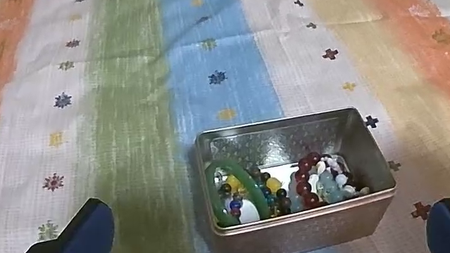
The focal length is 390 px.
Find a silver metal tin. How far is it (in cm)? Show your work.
Location: (278, 142)
Opposite edges: (282, 118), (306, 251)
Apparent size = sqrt((306 - 282)^2 + (251 - 118)^2) = 135 px
True size ≈ 11.1 cm
Depth = focal length * true size / apparent size = 390 * 11.1 / 135 = 32.1 cm
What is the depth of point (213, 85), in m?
0.44
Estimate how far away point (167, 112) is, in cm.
40.9
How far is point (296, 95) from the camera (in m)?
0.43
